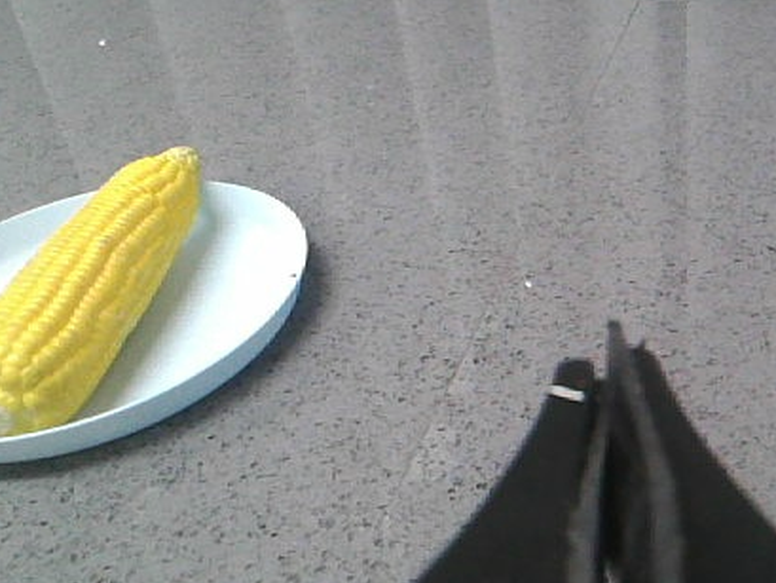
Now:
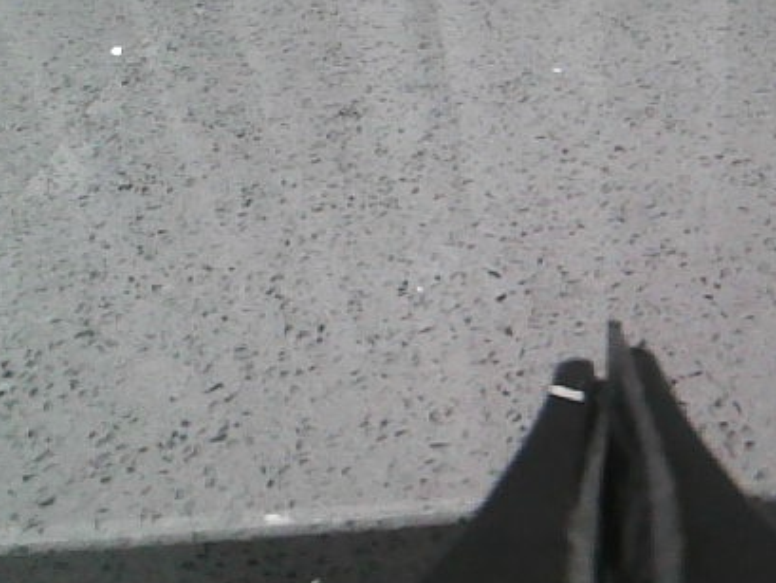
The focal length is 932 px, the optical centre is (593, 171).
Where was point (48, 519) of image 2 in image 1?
out of view
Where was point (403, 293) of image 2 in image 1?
out of view
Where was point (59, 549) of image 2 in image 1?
out of view
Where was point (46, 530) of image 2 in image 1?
out of view
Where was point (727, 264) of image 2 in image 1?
out of view
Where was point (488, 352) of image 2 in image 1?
out of view
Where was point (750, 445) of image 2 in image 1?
out of view
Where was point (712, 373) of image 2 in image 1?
out of view
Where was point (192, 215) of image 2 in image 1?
hidden
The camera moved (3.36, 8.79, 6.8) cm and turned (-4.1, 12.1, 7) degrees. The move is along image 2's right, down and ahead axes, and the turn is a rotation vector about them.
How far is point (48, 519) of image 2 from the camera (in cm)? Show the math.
Same point in image 1: out of view, so can't triangulate
Estimated depth ≈ 17.1 cm
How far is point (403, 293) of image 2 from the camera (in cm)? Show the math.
Same point in image 1: out of view, so can't triangulate
Estimated depth ≈ 21.6 cm
